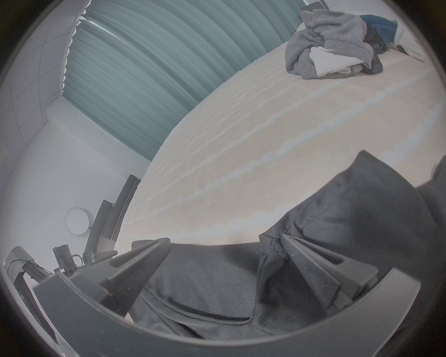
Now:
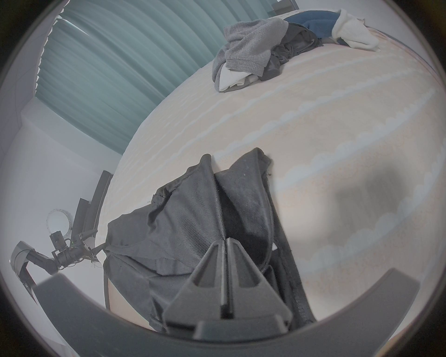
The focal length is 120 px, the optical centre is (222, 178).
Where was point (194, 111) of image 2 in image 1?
[276, 99]
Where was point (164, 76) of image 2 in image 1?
[198, 80]
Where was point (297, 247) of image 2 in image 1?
out of view
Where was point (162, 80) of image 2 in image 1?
[195, 85]
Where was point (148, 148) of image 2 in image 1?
[196, 149]
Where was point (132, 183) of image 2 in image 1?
[172, 193]
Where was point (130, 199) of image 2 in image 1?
[171, 217]
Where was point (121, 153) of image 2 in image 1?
[151, 158]
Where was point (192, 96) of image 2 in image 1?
[253, 88]
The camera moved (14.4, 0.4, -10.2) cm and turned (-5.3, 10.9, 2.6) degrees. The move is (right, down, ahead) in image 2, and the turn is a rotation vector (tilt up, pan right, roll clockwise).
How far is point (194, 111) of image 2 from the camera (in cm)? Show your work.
Match in image 1: (276, 99)
Lens distortion: too large to triangulate
Depth: about 31.2 cm
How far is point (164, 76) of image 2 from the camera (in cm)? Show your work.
Match in image 1: (198, 80)
Lens distortion: too large to triangulate
Depth: about 99.9 cm
